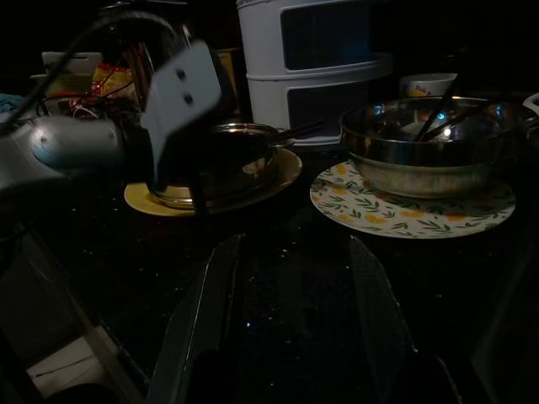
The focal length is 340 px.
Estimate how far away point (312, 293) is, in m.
0.236
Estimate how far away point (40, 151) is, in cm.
22.5
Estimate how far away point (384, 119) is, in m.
0.379
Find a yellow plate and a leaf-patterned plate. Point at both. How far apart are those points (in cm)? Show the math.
Yellow plate: at (147, 201), depth ≈ 37.9 cm
Leaf-patterned plate: at (413, 206), depth ≈ 31.1 cm
Offset across the image ≈ 26.9 cm
Depth offset = 37.9 - 31.1 = 6.8 cm
Straight-line distance = sqrt(offset across the image^2 + depth offset^2) = sqrt(26.9^2 + 6.8^2) = 27.7 cm
